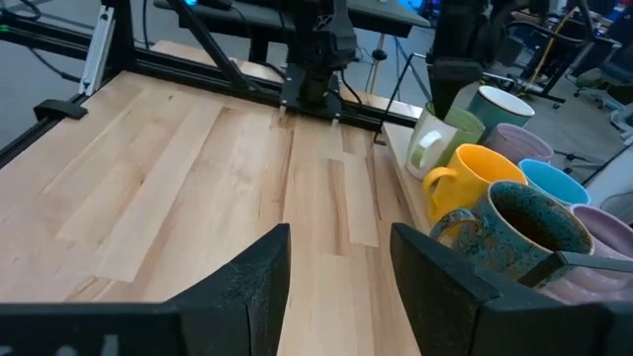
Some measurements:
> Starting at the gripper's fingertips, how far do you go along each camera axis (x right, y up, z backward) to get to the handle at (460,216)? Answer in inches as x, y, z.
(4.9, -0.6, -7.3)
> Give the vector from the gripper fingertips to the dark mug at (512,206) in inches, in the camera frame with x right, y up, z backward.
(8.1, -0.4, -9.4)
